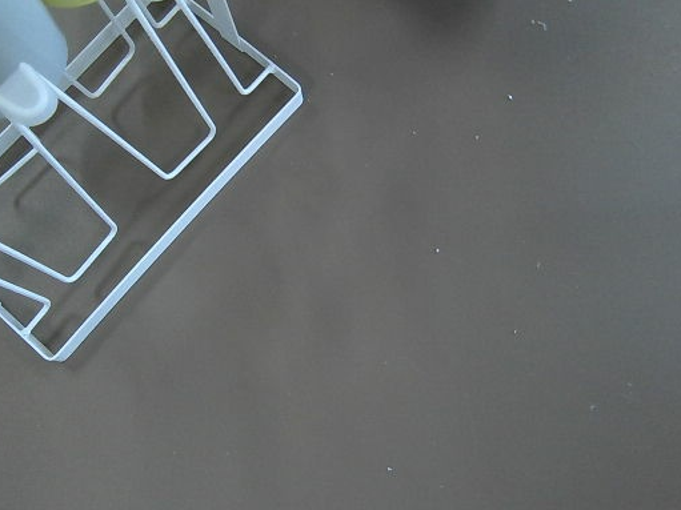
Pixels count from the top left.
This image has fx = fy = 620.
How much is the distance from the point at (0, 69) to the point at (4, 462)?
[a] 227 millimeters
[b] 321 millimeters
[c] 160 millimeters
a
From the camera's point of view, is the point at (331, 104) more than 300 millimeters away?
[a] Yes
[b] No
a
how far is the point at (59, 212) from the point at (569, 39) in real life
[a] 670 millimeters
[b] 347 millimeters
b
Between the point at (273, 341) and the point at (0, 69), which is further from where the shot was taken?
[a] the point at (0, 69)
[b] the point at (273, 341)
b
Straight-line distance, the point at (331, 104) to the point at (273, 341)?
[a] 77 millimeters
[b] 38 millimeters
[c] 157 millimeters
c
